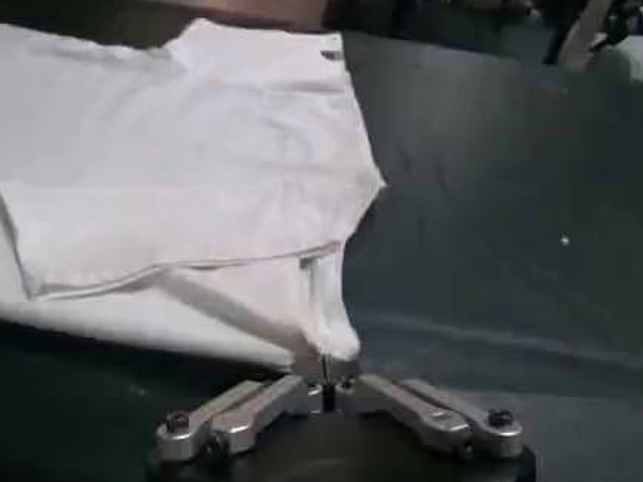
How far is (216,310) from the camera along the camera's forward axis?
241mm

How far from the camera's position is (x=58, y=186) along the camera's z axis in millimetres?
312

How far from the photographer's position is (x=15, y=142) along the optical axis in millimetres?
345

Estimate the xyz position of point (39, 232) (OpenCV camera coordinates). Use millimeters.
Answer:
(-156, -5, 261)

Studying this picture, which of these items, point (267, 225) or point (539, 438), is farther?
point (267, 225)

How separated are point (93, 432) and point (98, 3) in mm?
604

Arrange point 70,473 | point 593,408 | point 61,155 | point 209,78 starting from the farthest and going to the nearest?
1. point 209,78
2. point 61,155
3. point 593,408
4. point 70,473

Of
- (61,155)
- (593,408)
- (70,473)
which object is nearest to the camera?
(70,473)

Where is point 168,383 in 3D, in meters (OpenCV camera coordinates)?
(-0.076, 0.071, 0.238)

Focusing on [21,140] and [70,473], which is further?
[21,140]

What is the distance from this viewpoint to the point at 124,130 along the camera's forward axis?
0.37 metres

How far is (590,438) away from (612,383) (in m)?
0.04

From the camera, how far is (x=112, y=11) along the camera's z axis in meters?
0.61

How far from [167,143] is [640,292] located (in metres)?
0.35

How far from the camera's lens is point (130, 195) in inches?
11.97

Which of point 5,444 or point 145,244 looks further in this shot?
point 145,244

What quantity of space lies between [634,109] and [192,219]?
20.21 inches

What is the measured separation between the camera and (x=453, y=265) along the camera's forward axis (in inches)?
12.93

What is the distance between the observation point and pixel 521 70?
0.60 meters

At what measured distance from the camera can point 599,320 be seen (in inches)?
12.04

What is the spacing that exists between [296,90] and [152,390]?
328 mm

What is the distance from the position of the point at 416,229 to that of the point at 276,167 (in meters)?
0.11

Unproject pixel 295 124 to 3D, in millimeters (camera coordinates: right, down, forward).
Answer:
(-22, -96, 403)
